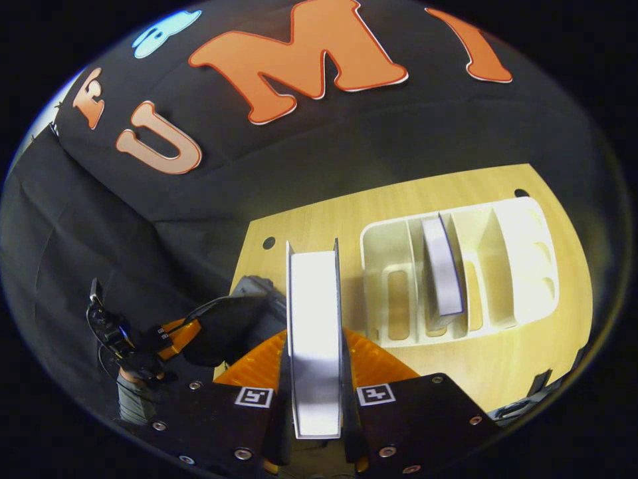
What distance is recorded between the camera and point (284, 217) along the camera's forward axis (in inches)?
31.55

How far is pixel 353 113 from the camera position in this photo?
1.272ft

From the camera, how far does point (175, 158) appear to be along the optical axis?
0.476 metres

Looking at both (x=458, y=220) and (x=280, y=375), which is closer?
(x=280, y=375)

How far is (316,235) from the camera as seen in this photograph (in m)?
0.676

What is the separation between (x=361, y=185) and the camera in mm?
658

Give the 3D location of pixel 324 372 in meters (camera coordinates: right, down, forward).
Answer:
(0.005, 0.094, 0.109)

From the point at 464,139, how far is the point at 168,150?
2.630 ft

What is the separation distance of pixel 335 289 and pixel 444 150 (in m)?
0.561

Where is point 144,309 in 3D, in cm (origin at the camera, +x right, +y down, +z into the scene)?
(-96.9, 44.0, 83.5)

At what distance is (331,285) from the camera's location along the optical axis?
0.440ft

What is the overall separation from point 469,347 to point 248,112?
0.723 m

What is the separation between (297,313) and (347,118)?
457 millimetres

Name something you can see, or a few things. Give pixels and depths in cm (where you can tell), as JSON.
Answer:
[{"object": "white bookshelf", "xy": [506, 252]}, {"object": "white-covered book", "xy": [314, 319], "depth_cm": 12.5}, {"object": "bag", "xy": [254, 287], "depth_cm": 58.6}]

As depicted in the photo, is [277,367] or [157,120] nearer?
[277,367]

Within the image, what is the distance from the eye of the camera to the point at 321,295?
132 millimetres

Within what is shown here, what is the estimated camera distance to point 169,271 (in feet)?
2.781

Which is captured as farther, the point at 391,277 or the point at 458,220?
the point at 391,277
